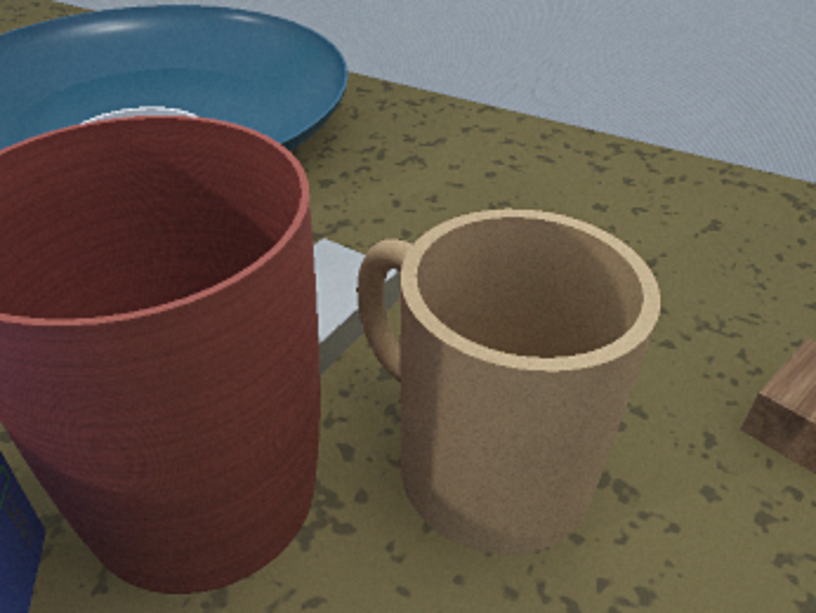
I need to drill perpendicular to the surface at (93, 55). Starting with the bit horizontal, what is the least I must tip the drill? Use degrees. 63°.
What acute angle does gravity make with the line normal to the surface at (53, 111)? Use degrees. 0°.
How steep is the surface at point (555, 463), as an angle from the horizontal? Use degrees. 89°.
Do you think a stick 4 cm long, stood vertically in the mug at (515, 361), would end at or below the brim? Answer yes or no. Yes.
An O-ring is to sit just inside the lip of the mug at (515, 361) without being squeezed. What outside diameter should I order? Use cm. 6 cm.
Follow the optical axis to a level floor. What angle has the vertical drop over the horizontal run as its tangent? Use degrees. 41°.
